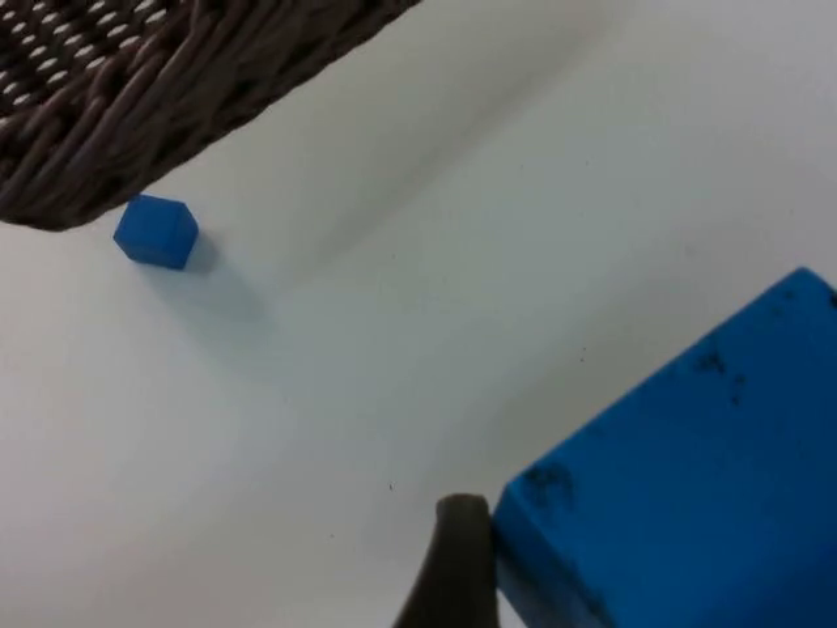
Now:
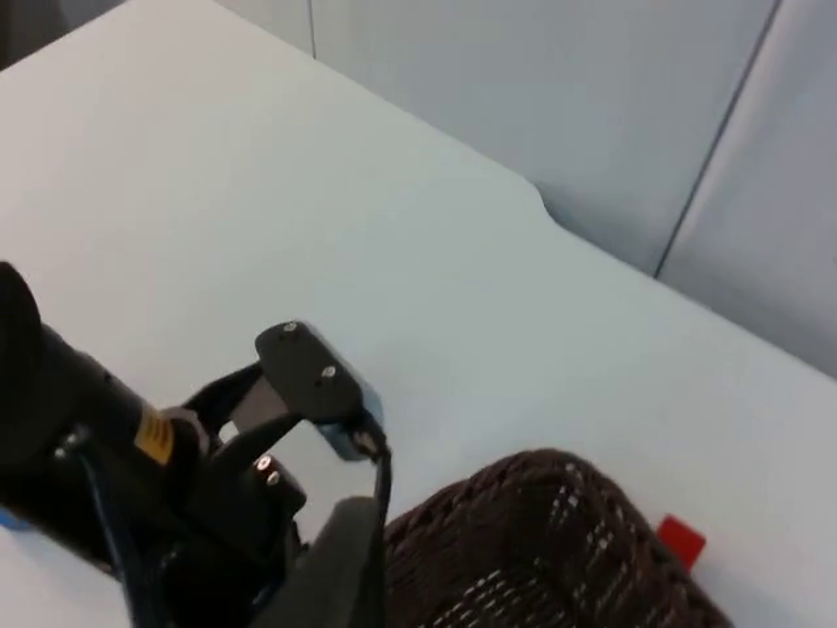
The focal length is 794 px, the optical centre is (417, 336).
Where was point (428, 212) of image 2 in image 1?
out of view
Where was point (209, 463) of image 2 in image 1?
moved
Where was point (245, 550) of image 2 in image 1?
moved
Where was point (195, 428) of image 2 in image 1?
moved
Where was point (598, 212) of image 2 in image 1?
out of view
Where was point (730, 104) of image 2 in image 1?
out of view
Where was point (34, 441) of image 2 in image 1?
moved
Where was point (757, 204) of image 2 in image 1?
out of view
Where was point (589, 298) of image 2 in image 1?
out of view
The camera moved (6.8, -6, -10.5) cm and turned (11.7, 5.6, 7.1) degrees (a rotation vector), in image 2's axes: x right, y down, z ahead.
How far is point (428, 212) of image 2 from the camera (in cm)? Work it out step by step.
Same point in image 1: out of view, so can't triangulate
Estimated depth ≈ 69.6 cm
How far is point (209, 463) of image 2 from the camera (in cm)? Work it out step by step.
Same point in image 1: it moved, so can't triangulate
Estimated depth ≈ 29.6 cm
